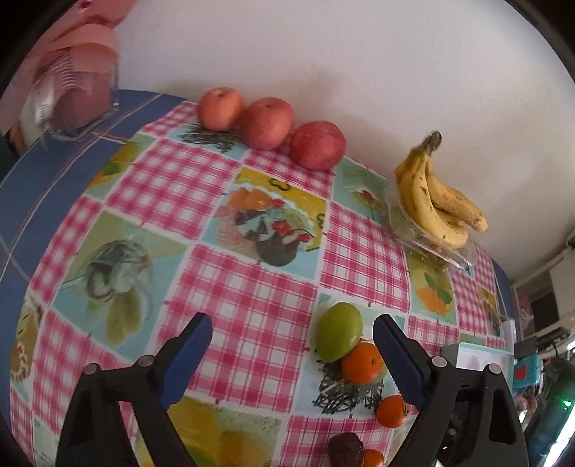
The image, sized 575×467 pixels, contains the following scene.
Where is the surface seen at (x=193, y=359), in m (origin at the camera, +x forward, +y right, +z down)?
(0.084, -0.044, 0.048)

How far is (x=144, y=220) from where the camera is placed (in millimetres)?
180

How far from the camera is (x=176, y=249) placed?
181mm

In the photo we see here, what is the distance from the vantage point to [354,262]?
0.238 metres

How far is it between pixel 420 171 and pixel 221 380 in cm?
30.3

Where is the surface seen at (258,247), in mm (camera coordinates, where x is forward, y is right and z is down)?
(208, -31, -5)

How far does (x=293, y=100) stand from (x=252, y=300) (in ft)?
1.003

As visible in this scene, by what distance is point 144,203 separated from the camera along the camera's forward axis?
18.6cm

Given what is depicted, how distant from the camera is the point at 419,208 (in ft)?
0.746

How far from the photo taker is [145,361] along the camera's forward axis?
65 millimetres

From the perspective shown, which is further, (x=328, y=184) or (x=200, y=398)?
(x=328, y=184)

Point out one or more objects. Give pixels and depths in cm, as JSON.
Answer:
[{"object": "orange", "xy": [362, 362], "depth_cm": 16.2}, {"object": "green apple", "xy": [338, 335], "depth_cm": 16.5}]

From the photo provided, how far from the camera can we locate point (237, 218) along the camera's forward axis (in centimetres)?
21.4

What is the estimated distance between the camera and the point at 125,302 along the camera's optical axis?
0.474 feet

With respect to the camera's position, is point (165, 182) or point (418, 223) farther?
point (418, 223)

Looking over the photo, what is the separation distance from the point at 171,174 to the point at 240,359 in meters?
0.203

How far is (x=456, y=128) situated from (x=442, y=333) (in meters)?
0.327
